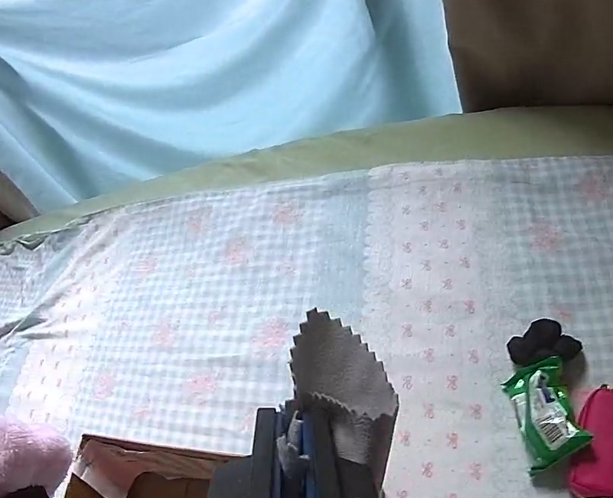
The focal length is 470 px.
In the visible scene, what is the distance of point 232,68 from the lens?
95.2cm

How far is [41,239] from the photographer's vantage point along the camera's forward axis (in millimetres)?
941

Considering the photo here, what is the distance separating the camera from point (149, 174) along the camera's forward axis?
122.3 cm

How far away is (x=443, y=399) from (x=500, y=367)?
0.225 feet

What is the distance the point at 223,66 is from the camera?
948 millimetres

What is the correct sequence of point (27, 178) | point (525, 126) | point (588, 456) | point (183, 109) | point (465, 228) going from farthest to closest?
point (27, 178)
point (183, 109)
point (525, 126)
point (465, 228)
point (588, 456)

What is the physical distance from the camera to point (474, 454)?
0.400 m

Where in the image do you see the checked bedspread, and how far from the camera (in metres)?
(210,303), 0.642 metres

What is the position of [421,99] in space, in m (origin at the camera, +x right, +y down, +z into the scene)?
(0.246, -0.324, 0.955)

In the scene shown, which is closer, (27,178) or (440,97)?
(440,97)

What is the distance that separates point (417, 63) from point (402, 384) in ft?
2.236

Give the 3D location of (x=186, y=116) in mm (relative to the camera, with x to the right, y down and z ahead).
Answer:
(-279, -318, 1059)

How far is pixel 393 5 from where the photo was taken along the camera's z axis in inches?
31.83

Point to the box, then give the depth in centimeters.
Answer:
(134,494), 47.9 centimeters

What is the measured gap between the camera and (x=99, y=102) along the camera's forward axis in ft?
3.434

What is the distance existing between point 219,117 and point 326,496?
1.061 meters

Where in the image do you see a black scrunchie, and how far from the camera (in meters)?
[543,345], 0.406 meters

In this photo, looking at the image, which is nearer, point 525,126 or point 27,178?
point 525,126

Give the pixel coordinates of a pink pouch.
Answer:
[612, 448]

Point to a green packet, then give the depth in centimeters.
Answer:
[543,418], 35.2 centimeters

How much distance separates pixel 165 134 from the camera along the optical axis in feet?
3.631

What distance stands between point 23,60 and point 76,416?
2.895ft
